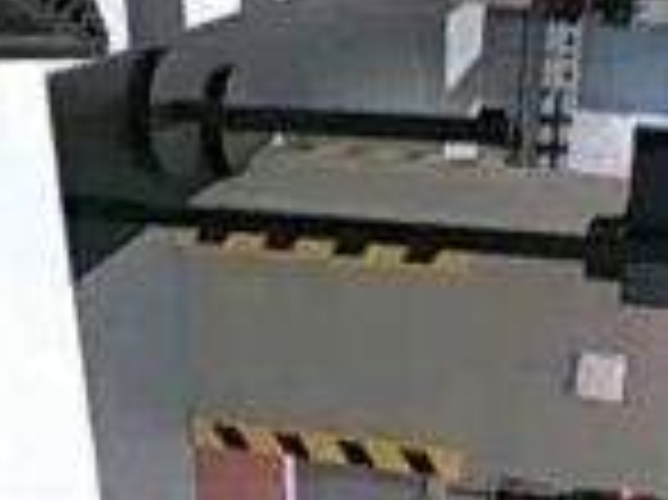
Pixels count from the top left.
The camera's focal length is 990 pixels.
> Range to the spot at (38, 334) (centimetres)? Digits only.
67.9
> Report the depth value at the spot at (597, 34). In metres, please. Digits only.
12.000
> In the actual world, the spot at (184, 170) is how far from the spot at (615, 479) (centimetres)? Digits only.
146.3
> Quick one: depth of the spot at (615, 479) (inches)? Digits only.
103.4
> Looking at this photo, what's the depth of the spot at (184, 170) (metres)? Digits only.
2.776
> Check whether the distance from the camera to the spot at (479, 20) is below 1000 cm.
yes
